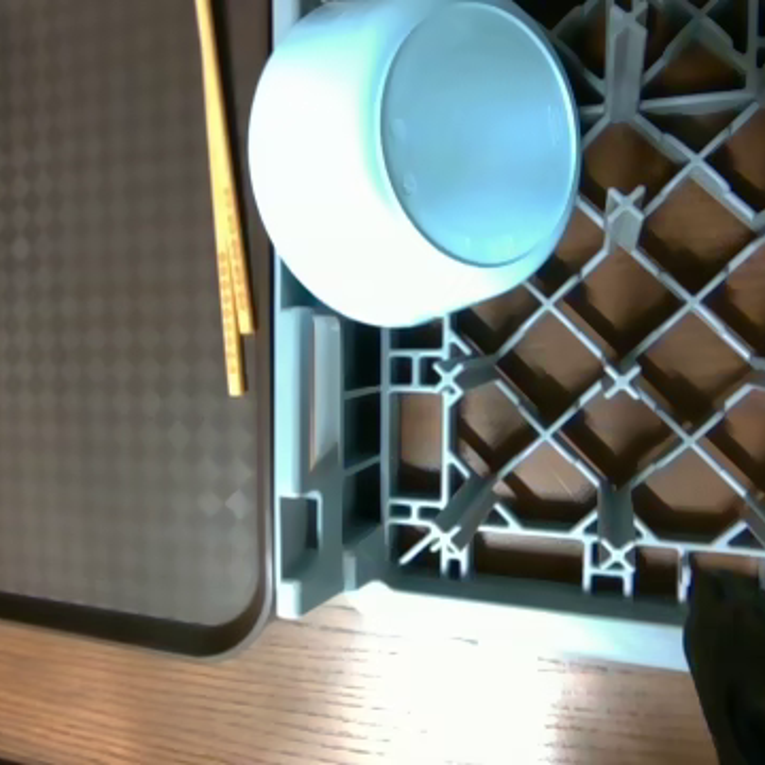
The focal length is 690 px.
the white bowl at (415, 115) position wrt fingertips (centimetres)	right: 2.2, up: 5.8, forward: 13.9
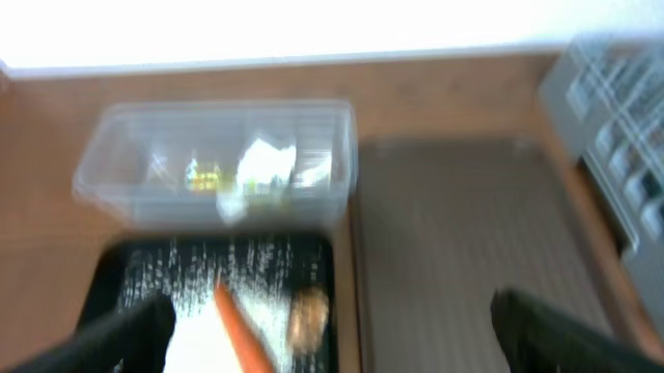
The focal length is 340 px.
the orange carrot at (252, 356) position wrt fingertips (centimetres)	left: 8.3, down: 23.3, forward: 15.9
